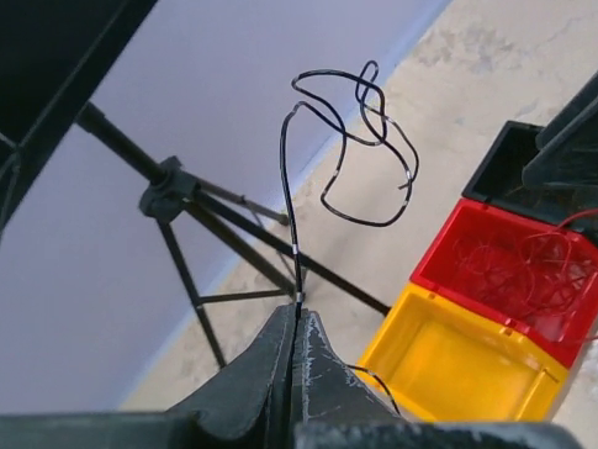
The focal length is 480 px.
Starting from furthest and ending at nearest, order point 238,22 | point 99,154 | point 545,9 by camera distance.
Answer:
point 545,9
point 238,22
point 99,154

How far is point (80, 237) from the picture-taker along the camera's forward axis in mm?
658

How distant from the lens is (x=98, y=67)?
345mm

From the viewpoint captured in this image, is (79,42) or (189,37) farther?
(189,37)

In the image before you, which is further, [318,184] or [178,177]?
[318,184]

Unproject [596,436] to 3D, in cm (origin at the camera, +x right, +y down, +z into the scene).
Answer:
(28.9, 20.5, 44.2)

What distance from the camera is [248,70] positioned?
2.351 ft

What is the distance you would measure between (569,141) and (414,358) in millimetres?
365

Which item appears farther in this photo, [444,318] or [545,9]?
[545,9]

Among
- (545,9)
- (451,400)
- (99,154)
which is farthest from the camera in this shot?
(545,9)

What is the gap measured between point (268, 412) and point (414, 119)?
0.75 meters

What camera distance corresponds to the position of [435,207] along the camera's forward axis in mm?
661

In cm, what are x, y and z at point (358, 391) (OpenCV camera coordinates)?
(1.0, 2.9, 8.3)

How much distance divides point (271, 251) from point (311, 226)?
2.96 inches

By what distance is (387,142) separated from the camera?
76.5 centimetres

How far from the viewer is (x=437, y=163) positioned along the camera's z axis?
70.0 cm

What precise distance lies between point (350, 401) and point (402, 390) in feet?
1.69

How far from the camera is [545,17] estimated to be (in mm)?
746

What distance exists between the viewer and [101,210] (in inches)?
26.07

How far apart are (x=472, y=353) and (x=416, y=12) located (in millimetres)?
638

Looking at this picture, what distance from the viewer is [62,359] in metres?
0.71

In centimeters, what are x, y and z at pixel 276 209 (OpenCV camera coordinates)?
(-3.7, -2.5, 81.7)

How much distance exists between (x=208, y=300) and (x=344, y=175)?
0.31m
